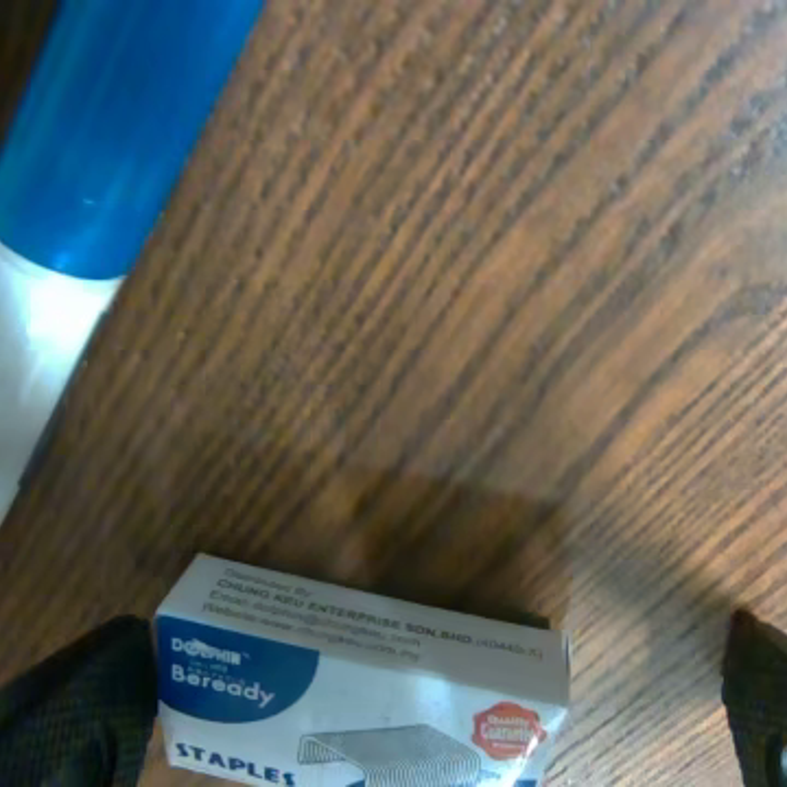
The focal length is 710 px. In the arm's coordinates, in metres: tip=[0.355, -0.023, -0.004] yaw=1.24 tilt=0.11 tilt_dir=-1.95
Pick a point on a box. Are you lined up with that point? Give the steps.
Box: at (342, 687)
Going straight down, the gripper lands at: (442, 652)
Offset right in the image ≈ -0.012 m
Offset up in the image ≈ 0.001 m
Image right, in the arm's axes = (cos(yaw), sin(yaw)) = (cos(1.24), sin(1.24)) = (0.325, 0.946)
Image up, in the arm's axes = (-sin(yaw), cos(yaw)) = (-0.946, 0.325)
Move = offset right × image right + offset up × image up = -0.012 × (0.325, 0.946) + 0.001 × (-0.946, 0.325) = (-0.005, -0.011) m
Goal = tip + move = (0.355, -0.023) + (-0.005, -0.011) = (0.350, -0.034) m
Length of the move = √((-0.005)² + (-0.011)²) = 0.012 m
Lined up (within 0.02 m)? 0.012 < 0.02, so yes
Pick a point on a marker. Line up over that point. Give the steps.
Marker: at (136, 62)
Going straight down, the gripper lands at: (442, 652)
Offset right in the image ≈ -0.027 m
Offset up in the image ≈ 0.071 m
Image right, in the arm's axes = (cos(yaw), sin(yaw)) = (cos(1.24), sin(1.24)) = (0.325, 0.946)
Image up, in the arm's axes = (-sin(yaw), cos(yaw)) = (-0.946, 0.325)
Move = offset right × image right + offset up × image up = -0.027 × (0.325, 0.946) + 0.071 × (-0.946, 0.325) = (-0.076, -0.002) m
Goal = tip + move = (0.355, -0.023) + (-0.076, -0.002) = (0.279, -0.025) m
Length of the move = √((-0.076)² + (-0.002)²) = 0.076 m
Lined up to begin with (within 0.02 m)? 0.076 ≥ 0.02, so no
